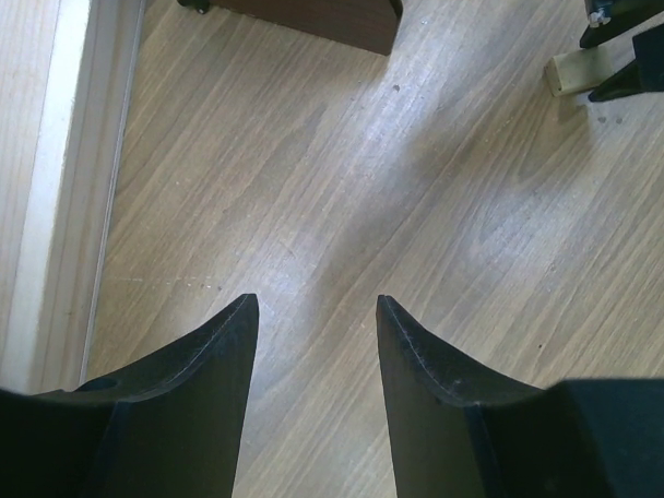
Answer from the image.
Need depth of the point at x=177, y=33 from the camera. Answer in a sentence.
The distance from the camera to the point at x=177, y=33 is 27.6 centimetres.
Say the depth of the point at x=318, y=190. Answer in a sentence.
In this image, the depth of the point at x=318, y=190 is roughly 27.1 centimetres.
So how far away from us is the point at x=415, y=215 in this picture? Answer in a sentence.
The point at x=415, y=215 has a depth from the camera of 26.9 centimetres.
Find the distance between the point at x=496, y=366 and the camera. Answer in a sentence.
The z-distance from the camera to the point at x=496, y=366 is 26.6 centimetres.
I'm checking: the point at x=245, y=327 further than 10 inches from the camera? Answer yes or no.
No
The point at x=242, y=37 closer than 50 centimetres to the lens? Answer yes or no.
Yes
